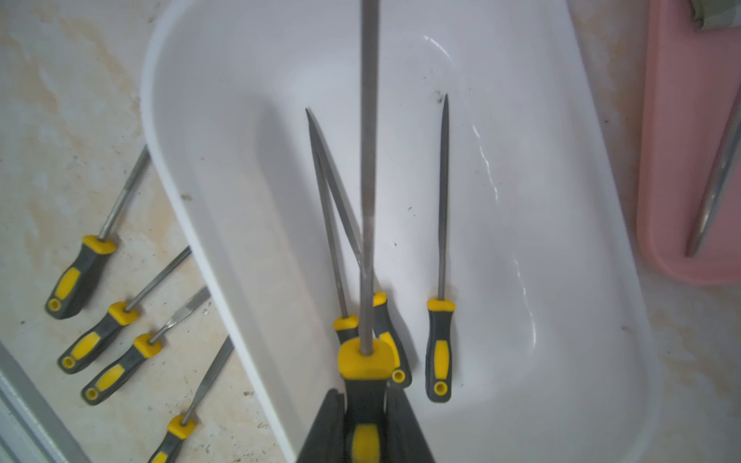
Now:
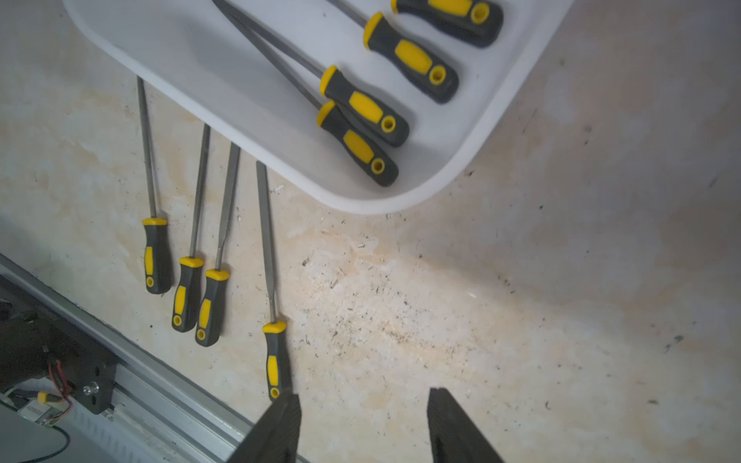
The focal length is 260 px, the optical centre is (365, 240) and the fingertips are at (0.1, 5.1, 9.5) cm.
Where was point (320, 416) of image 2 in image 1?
out of view
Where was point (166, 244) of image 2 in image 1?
[100, 270]
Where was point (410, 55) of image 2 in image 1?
[440, 357]
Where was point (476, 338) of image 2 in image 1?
out of view
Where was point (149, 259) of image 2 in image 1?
[69, 282]
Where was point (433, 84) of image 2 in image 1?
[435, 392]
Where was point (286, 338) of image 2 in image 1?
[187, 439]
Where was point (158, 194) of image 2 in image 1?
[123, 216]
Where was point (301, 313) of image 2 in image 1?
[216, 426]
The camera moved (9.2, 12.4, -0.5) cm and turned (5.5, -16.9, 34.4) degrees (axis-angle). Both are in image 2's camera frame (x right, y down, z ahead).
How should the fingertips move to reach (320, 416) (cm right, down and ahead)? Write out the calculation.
Match in image 1: out of view, so can't triangulate
Depth by eye ≈ 21.0 cm
Right of the camera ≈ -3.6 cm
Down from the camera ≈ 13.3 cm
From the fingertips = (right, down, depth) − fingertips = (-3.6, 13.3, 21.0) − (0.1, 5.1, 9.5) = (-3.7, 8.2, 11.5) cm
Would the fingertips close on that exact spot? no
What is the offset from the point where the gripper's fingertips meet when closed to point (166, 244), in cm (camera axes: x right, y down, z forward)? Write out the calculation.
Match in image 1: (100, 270)
Lens distortion: small
Corrected for the turn = (100, 270) rotated by (-5.5, 16.9, -34.4) degrees = (269, 389)
Disparity in y = 389 − 244 = 145 px
Pixels from centre = 389 − 240 = 149 px
Depth = (focal length × move down − pixels from centre × move ahead) ÷ disparity = (260 × 12.4 − 149 × (-0.5)) ÷ 145 = (3224 − (-74.5)) ÷ 145 = 3298.5 ÷ 145 = 22.7 cm
Right of the camera = (x − centre x) × depth ÷ focal length = (166 − 365) × 22.7 ÷ 260 = -17.4 cm
Down from the camera = (y − centre y) × depth ÷ focal length = (244 − 240) × 22.7 ÷ 260 = 0.3 cm
From the fingertips = (right, down, depth) − fingertips = (-17.4, 0.3, 22.7) − (0.1, 5.1, 9.5) = (-17.5, -4.8, 13.2) cm
Would the fingertips close on that exact spot? no
